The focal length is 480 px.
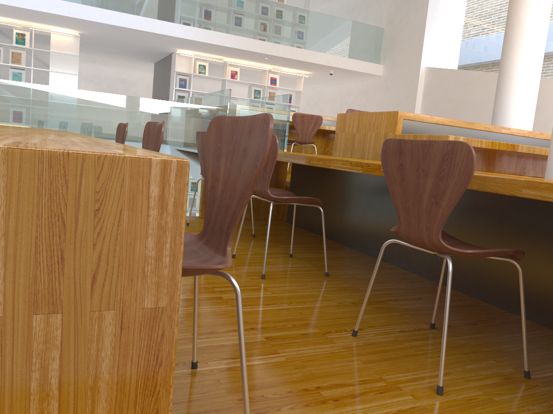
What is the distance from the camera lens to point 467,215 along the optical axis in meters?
2.36

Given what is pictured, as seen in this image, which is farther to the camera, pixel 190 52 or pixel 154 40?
pixel 190 52

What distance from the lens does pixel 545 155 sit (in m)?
3.19

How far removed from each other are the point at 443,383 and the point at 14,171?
1.32 metres

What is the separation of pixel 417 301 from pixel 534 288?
1.59 ft

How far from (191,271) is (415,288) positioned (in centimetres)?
175

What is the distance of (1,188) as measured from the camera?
41cm

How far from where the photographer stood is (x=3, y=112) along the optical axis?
10.4ft

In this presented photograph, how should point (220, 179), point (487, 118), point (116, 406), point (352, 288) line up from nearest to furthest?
1. point (116, 406)
2. point (220, 179)
3. point (352, 288)
4. point (487, 118)

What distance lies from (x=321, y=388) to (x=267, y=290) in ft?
2.80

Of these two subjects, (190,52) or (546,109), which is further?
(190,52)

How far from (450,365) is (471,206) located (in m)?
1.06

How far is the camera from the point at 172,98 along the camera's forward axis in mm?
9481

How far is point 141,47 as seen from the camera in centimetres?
943

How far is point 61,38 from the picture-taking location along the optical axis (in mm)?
8453

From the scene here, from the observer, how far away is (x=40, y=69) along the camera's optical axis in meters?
8.37

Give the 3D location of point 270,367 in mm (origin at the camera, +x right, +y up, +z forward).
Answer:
(-16, -463, 1375)

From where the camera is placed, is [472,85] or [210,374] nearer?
[210,374]

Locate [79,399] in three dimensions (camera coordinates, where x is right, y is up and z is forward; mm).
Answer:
(-192, -188, 467)

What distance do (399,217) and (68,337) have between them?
1.23m

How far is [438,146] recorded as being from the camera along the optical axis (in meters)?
1.34

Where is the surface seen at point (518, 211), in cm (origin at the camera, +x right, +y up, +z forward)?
(107, -2, 211)

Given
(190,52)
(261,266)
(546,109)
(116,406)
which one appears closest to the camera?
(116,406)
